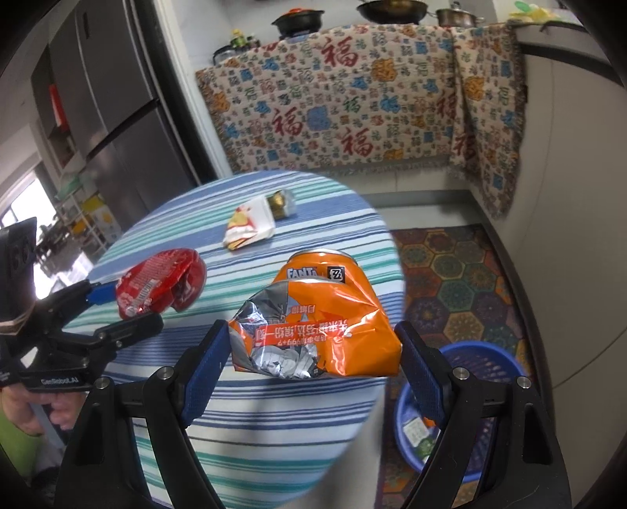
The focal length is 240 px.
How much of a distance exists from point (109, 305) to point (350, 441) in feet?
1.371

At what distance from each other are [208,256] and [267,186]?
20.3cm

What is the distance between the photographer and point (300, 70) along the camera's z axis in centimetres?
64.5

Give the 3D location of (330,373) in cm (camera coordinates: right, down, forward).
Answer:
(0.8, 4.9, 9.4)

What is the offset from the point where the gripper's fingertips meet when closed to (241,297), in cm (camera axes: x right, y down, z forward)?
(-8.0, 0.7, 13.2)

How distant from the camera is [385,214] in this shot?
3.436ft

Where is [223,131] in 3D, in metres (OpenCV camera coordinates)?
(-0.363, -0.527, 0.847)

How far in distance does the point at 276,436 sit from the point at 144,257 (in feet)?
1.322

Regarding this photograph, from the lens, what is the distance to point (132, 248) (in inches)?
16.88

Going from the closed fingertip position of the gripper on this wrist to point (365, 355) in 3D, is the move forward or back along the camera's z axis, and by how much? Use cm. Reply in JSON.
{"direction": "back", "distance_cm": 3.4}

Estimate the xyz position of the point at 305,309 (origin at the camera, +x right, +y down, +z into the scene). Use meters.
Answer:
(-0.002, 0.022, 0.104)

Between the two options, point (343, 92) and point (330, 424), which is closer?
point (330, 424)

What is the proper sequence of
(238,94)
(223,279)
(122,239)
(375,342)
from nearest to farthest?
(375,342) → (223,279) → (122,239) → (238,94)

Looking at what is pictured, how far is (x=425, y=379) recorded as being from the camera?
0.232ft

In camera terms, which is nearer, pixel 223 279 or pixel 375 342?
pixel 375 342

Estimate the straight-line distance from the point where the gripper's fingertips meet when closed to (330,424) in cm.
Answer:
9.1

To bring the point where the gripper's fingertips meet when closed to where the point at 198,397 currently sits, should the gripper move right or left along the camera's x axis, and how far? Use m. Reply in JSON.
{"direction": "left", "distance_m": 0.040}

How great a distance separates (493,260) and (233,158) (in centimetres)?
113.4

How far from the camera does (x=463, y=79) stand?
1.631ft

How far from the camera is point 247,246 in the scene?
327 mm

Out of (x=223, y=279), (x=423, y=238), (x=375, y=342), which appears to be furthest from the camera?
(x=423, y=238)

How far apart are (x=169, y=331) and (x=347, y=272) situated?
23.6 centimetres

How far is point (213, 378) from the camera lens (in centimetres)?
8.2

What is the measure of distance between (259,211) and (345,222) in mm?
123

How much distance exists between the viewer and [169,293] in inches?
5.55

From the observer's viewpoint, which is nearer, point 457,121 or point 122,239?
point 122,239

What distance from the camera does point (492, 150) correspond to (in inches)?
20.53
